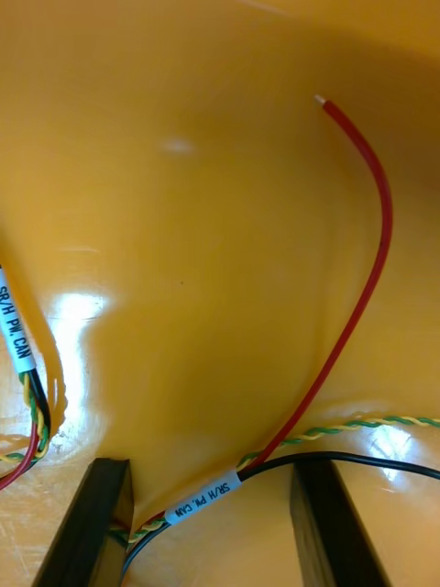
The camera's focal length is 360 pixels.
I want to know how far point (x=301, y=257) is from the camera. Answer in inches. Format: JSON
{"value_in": 3.3}

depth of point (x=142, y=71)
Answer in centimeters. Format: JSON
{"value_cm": 7.1}

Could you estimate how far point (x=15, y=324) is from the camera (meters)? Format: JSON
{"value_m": 0.080}

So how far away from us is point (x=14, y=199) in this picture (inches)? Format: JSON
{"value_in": 3.1}

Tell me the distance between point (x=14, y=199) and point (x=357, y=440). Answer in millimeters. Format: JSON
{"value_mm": 105}

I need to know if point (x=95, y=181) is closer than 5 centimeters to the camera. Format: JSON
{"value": false}

